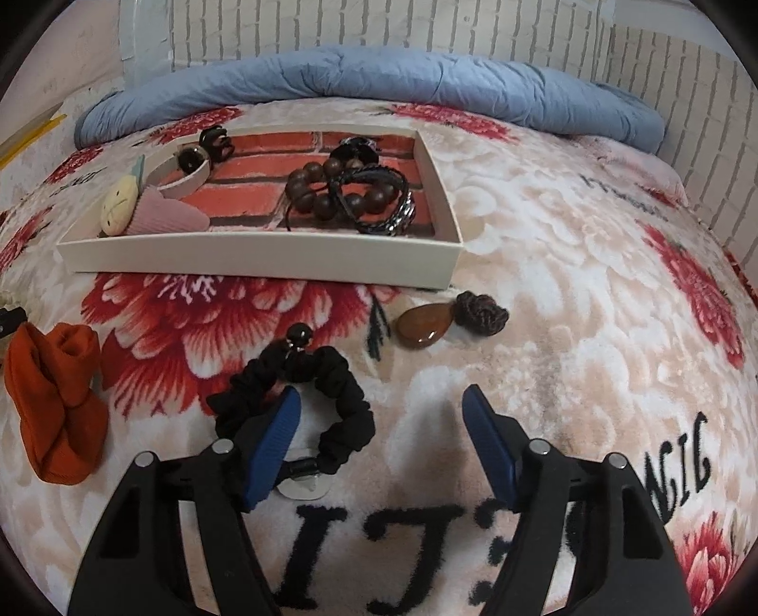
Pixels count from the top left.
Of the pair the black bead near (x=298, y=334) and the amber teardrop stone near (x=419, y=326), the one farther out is the amber teardrop stone.
